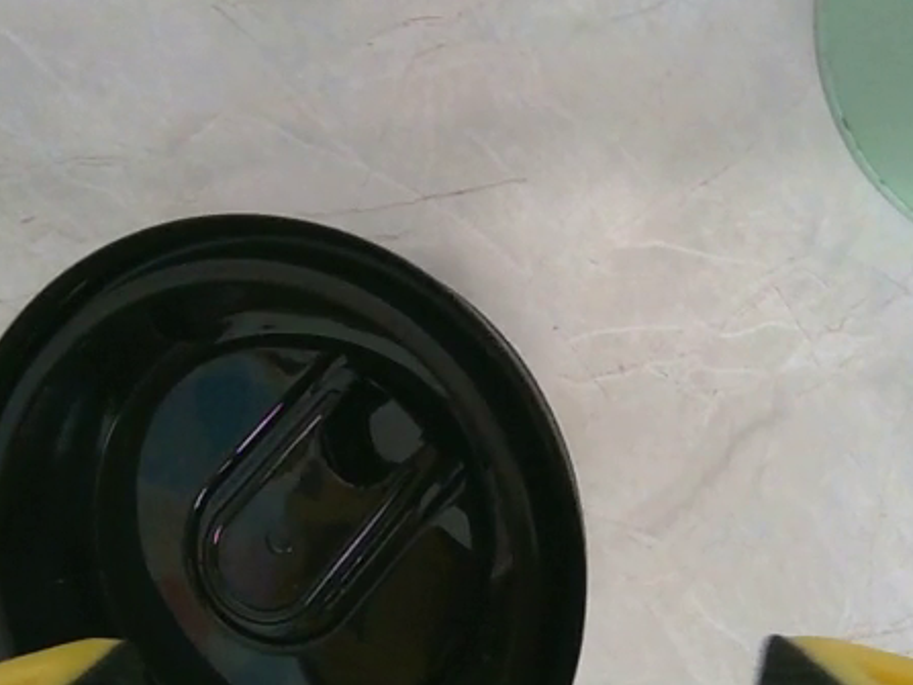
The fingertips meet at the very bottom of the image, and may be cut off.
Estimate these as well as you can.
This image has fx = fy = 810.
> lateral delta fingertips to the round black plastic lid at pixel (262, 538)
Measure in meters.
left 0.032 meters
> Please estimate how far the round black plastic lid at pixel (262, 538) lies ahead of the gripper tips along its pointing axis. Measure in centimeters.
about 4.5 centimeters
